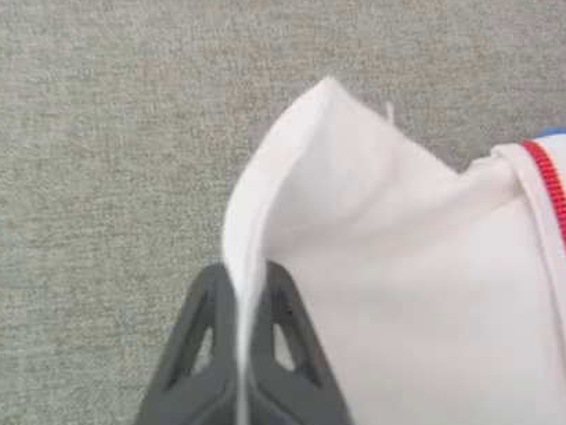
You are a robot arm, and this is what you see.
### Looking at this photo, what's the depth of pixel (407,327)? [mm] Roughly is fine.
Approx. 131 mm.

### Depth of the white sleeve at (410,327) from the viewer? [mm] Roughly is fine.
Approx. 131 mm.

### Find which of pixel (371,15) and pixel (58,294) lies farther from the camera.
Pixel (371,15).

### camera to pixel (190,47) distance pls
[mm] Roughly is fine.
Approx. 173 mm.

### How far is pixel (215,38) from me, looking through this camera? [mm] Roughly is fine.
Approx. 176 mm.

